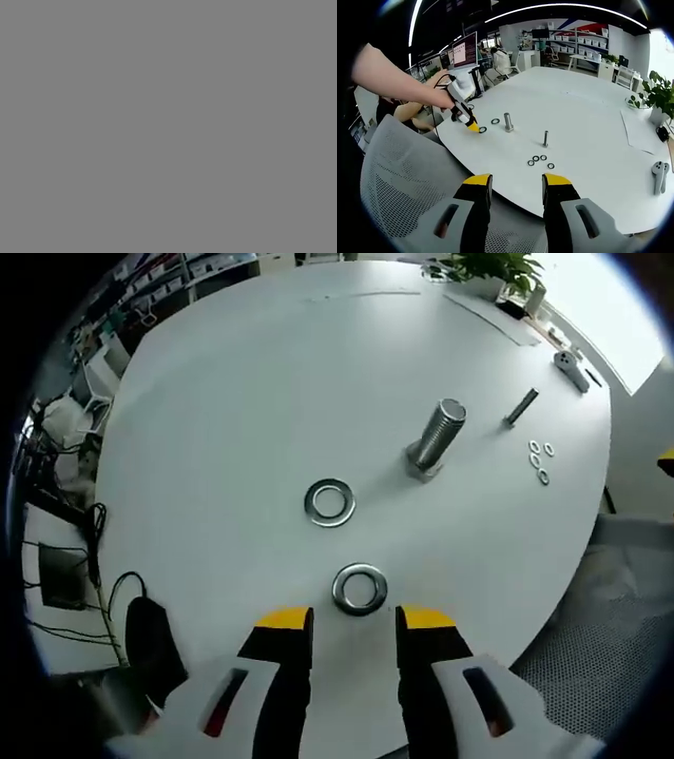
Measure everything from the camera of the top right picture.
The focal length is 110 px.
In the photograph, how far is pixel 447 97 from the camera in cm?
28.8

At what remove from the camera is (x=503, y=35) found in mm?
3499

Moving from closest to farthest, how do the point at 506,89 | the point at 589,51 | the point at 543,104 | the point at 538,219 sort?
the point at 538,219
the point at 543,104
the point at 506,89
the point at 589,51

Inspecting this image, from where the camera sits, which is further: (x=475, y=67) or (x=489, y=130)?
(x=475, y=67)

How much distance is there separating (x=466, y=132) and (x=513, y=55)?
3602 mm

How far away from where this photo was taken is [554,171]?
0.251 meters

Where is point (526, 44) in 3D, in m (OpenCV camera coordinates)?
(0.715, -3.574, 3.812)

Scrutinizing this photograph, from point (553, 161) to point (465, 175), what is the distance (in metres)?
0.255

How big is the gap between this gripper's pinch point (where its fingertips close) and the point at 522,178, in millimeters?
149

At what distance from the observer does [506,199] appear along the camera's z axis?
0.221 m

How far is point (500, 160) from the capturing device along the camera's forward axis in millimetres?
308

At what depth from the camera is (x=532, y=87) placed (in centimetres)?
64.4

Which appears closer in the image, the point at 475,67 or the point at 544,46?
the point at 475,67

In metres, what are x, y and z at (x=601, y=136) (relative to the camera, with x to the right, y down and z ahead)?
(0.323, 0.033, 0.292)

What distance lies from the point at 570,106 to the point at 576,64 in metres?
4.508

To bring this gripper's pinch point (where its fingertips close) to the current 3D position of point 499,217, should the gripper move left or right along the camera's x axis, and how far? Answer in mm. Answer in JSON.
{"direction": "left", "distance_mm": 35}

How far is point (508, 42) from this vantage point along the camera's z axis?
149.10 inches

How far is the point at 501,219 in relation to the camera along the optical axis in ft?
0.602

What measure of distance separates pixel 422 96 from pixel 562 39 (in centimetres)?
508.1

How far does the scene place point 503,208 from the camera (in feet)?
0.666

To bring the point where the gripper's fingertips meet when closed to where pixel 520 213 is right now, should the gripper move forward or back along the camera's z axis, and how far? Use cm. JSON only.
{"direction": "forward", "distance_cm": 6.2}

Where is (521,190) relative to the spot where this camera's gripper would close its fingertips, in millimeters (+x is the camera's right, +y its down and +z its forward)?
(17, 96, 104)

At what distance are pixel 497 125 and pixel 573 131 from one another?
0.918ft

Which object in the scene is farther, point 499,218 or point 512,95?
point 512,95

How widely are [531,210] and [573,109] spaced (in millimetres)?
420

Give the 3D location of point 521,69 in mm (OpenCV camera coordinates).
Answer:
(444, -2083, 3619)

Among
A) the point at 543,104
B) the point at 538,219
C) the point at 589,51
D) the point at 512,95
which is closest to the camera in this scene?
the point at 538,219
